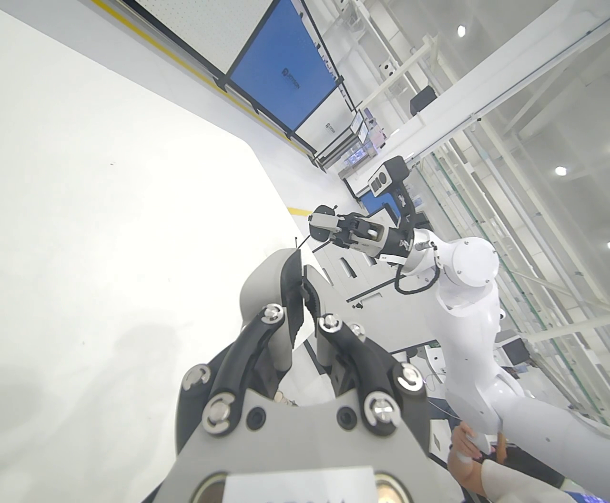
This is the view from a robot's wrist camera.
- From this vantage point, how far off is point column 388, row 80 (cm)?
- Approx. 331.6 cm.
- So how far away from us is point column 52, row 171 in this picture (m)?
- Approx. 0.224 m.
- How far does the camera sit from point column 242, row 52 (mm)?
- Approx. 1859 mm.
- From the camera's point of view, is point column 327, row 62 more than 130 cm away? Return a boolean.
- True
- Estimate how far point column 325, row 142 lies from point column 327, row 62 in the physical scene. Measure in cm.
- Approx. 128.9 cm.
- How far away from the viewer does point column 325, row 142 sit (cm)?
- Approx. 362.9 cm.
